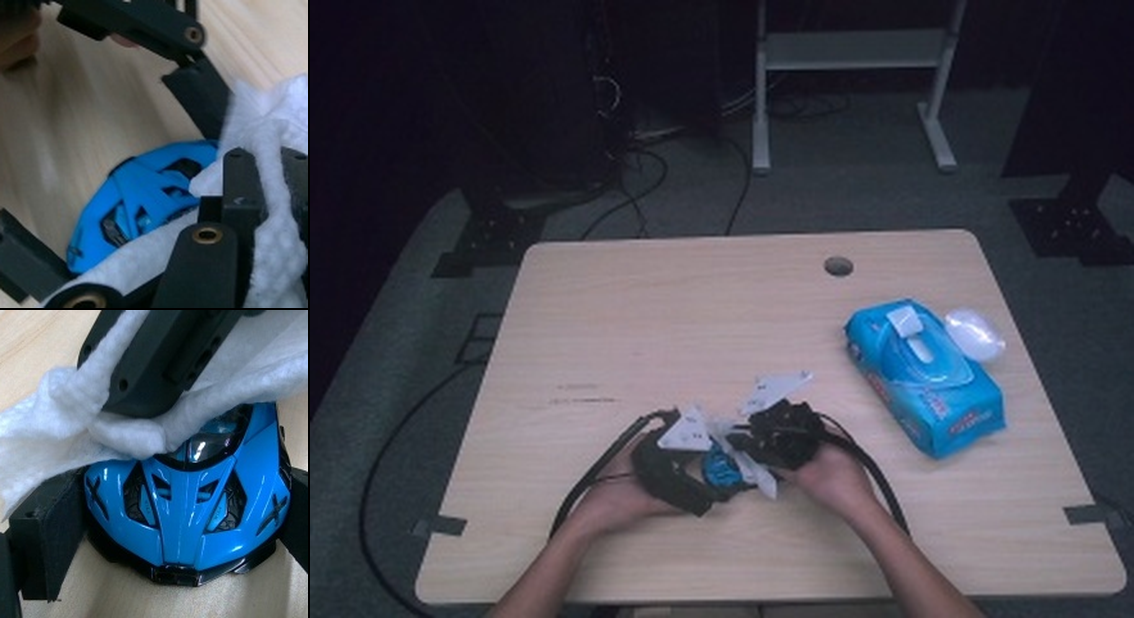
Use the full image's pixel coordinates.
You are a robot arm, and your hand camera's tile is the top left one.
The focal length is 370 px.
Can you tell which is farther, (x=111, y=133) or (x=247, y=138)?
(x=111, y=133)

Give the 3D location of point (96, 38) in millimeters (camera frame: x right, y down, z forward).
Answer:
(-22, -45, 151)

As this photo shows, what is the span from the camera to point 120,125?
0.16 meters

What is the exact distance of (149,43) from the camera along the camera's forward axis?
4.97 inches

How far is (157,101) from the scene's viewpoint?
0.548ft

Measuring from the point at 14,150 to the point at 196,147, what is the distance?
0.08 m

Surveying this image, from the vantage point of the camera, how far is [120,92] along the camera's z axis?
0.17 m

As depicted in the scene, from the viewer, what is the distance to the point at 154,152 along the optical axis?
0.450 feet

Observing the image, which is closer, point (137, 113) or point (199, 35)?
point (199, 35)

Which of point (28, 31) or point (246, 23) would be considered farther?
point (246, 23)

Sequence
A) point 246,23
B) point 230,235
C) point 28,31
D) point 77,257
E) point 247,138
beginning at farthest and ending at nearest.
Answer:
point 246,23 → point 28,31 → point 77,257 → point 247,138 → point 230,235

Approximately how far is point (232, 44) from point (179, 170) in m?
0.08

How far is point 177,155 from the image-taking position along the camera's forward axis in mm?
132

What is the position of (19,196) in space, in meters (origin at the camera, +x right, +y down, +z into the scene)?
(-0.050, 0.016, 0.155)

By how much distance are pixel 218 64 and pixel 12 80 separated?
3.75 inches

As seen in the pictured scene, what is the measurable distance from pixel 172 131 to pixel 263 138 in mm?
70

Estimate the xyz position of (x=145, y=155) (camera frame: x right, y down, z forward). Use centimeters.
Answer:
(-0.3, 0.1, 13.7)

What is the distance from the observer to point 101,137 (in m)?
0.16

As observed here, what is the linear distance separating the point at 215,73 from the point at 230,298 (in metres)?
0.09

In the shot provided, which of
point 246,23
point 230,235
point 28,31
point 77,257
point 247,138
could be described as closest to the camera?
point 230,235

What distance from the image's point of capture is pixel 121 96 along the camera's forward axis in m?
0.17

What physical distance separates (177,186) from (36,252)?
4.5 cm

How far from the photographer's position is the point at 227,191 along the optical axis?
7.5cm
